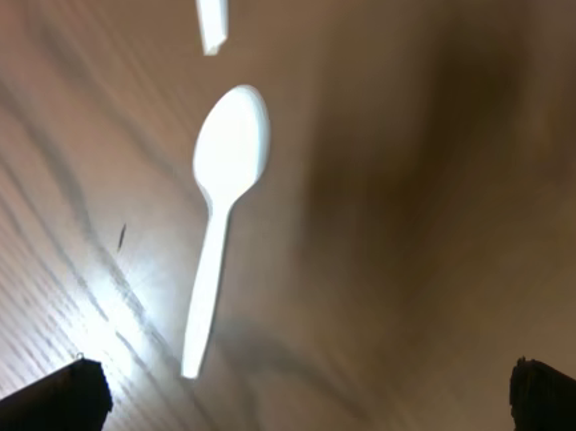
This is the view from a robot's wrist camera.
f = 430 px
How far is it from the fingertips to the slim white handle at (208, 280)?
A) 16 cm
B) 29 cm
A
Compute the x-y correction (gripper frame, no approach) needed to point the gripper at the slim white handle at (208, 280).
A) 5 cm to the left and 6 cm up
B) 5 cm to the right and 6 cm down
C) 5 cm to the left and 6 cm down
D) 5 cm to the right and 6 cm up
C
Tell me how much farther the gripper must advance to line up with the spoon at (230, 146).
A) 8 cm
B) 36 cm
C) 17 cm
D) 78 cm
C
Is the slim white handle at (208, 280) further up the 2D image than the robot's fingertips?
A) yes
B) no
A
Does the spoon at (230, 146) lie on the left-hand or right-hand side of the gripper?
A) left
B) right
A
